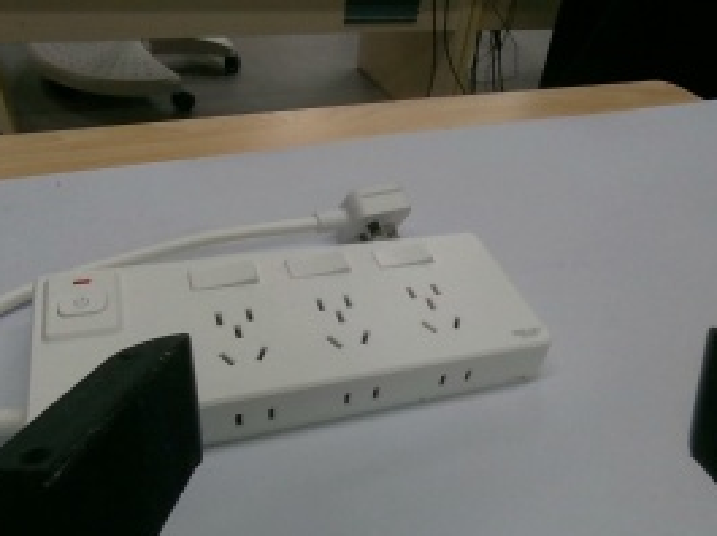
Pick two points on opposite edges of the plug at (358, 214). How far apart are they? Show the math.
Real span ≈ 4.9 cm
Opposite edges: (321, 220), (409, 208)
Span in the image = √((409 − 321)² + (220 − 208)²) = 89 px
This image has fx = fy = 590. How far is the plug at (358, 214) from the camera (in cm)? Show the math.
Distance from the camera = focal length × real span ÷ span in the image = 590 × 4.9 ÷ 89 = 32.5 cm
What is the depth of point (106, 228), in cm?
32.0
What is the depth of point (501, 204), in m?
0.398
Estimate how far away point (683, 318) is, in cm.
33.6
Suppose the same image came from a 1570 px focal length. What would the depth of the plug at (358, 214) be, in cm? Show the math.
Distance from the camera = focal length × real span ÷ span in the image = 1570 × 4.9 ÷ 89 = 86.4 cm
